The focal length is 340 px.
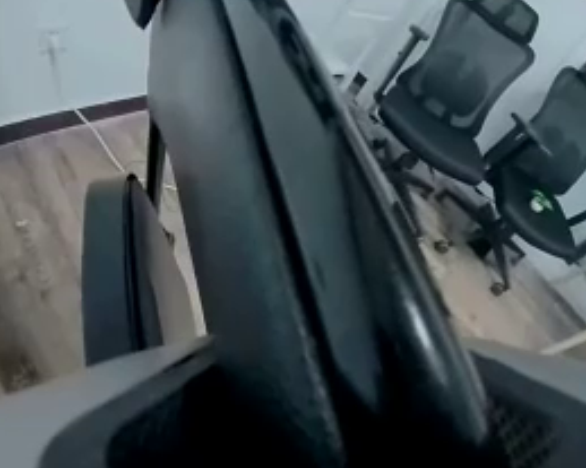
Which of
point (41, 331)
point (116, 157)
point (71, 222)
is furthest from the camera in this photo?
point (116, 157)

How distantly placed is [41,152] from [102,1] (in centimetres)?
55.1

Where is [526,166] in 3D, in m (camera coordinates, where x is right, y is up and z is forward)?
(1.229, 0.332, 1.522)

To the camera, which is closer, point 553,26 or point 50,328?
point 50,328

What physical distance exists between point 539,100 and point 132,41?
203.7cm

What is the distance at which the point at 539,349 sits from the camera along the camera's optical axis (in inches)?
61.00

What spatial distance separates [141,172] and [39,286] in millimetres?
514

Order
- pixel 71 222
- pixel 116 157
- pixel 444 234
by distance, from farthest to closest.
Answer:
pixel 444 234
pixel 116 157
pixel 71 222

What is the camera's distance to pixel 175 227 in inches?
44.84

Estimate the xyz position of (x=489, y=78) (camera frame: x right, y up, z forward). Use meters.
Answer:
(0.963, 0.755, 1.382)

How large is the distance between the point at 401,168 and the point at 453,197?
544mm

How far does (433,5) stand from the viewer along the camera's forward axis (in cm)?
151.4

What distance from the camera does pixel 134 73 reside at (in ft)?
3.778

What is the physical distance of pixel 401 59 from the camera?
122.3cm

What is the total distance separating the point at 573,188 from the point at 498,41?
1.221m

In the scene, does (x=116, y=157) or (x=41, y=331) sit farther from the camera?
(x=116, y=157)

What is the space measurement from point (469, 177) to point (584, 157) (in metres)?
0.897

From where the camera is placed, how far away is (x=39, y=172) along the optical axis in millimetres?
1011

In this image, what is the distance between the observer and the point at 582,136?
134.1 centimetres

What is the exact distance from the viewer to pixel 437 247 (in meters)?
1.640

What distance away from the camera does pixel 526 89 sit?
5.068ft

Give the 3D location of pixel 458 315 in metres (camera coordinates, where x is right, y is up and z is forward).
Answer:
(0.751, -0.397, 1.465)

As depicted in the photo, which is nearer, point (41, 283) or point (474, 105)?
point (41, 283)
